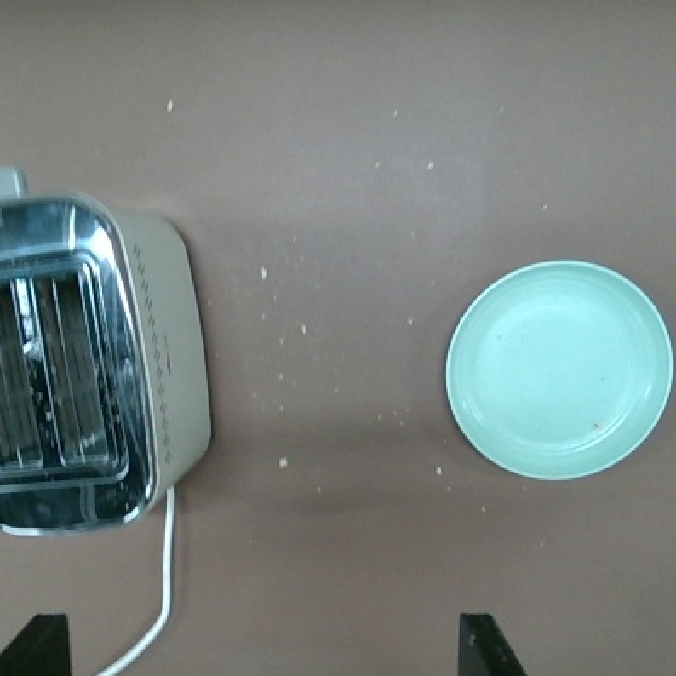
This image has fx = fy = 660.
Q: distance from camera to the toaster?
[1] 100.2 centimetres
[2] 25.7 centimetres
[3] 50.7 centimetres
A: 3
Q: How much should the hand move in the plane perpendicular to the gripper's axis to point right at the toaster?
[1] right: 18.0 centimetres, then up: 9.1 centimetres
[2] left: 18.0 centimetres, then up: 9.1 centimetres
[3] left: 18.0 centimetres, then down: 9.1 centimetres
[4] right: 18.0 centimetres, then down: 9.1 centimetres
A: 2
